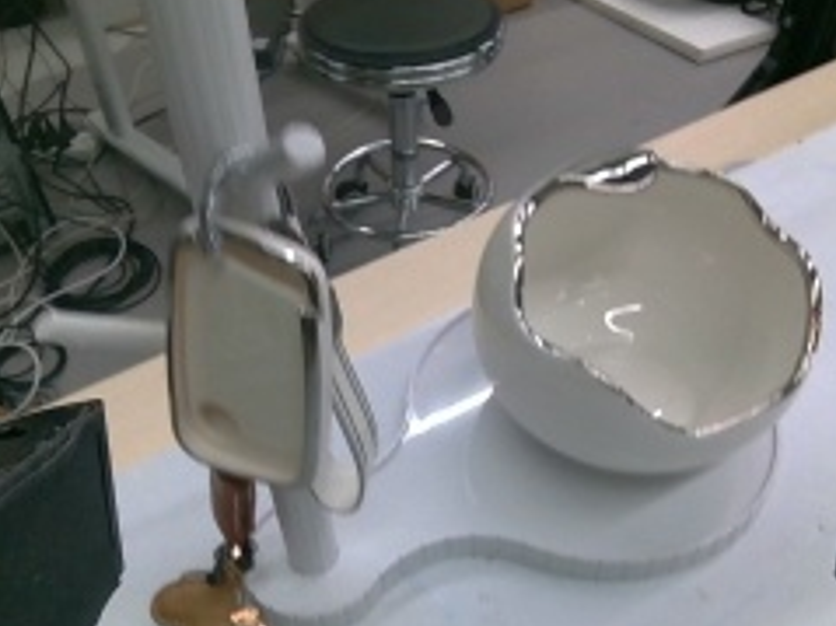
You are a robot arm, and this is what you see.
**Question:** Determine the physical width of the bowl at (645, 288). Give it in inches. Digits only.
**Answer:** 5.2

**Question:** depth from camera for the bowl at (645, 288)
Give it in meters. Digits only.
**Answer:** 0.349

